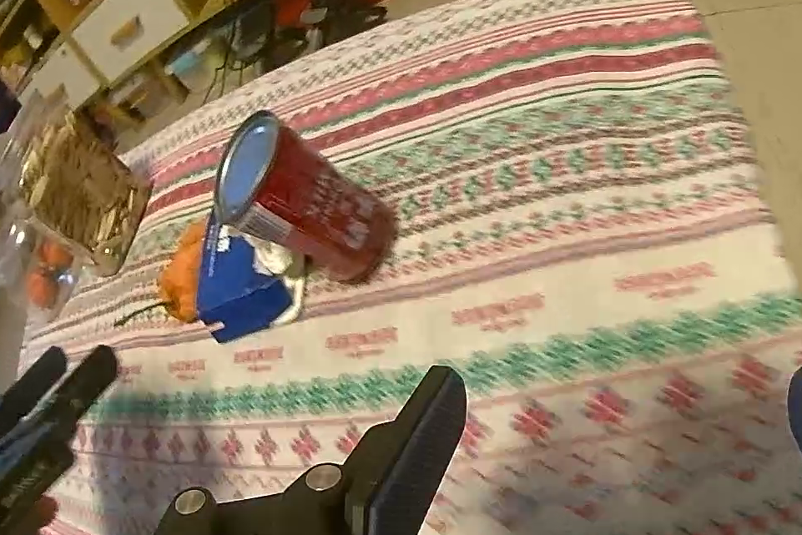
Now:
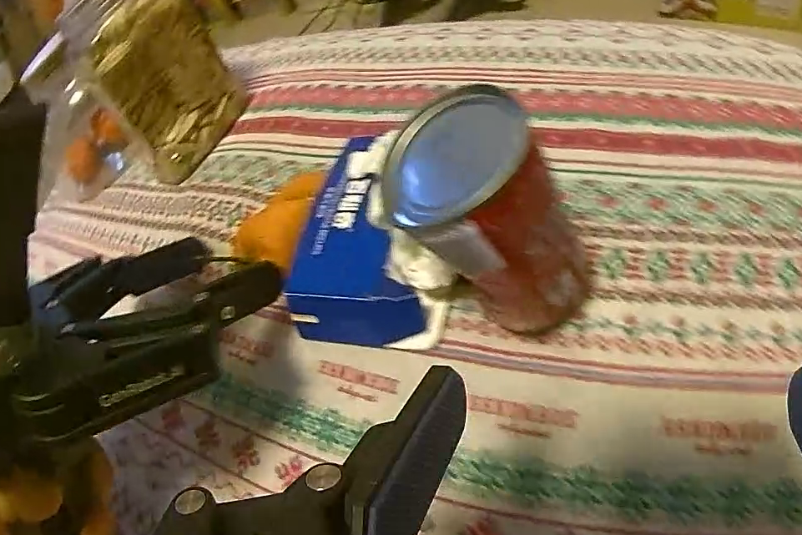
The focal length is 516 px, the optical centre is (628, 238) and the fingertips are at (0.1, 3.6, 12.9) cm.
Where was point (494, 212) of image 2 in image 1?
[274, 194]
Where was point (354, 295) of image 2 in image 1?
[239, 294]
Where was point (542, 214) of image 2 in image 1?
[312, 185]
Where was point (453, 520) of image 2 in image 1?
[331, 435]
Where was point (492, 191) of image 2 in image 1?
[262, 182]
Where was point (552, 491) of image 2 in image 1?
[388, 391]
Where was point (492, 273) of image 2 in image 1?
[289, 236]
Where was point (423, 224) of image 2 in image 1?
[230, 219]
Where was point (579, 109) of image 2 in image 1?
[378, 100]
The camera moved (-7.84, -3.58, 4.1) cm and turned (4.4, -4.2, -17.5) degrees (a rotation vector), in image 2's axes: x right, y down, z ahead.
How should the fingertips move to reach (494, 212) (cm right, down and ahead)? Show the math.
Match in image 1: (274, 194)
Lens distortion: too large to triangulate
Estimated depth ~ 12.9 cm
Right of the camera = (x - centre x) * depth / focal length = (494 - 628) * 12.9 / 516 = -3.4 cm
Down from the camera = (y - centre y) * depth / focal length = (212 - 238) * 12.9 / 516 = -0.7 cm
Offset = (right, down, depth) - fingertips = (-3.4, -0.7, 12.9) - (0.1, 3.6, 12.9) = (-3.5, -4.3, 0.0) cm
Between the fingers? no
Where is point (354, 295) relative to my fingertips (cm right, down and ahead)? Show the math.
Match in image 1: (239, 294)
Lens distortion: too large to triangulate
Estimated depth ~ 17.6 cm
Right of the camera ~ -10.5 cm
Down from the camera ~ 2.1 cm
Offset = (right, down, depth) - fingertips = (-10.5, 2.1, 17.6) - (0.1, 3.6, 12.9) = (-10.6, -1.5, 4.7) cm
Between the fingers? no
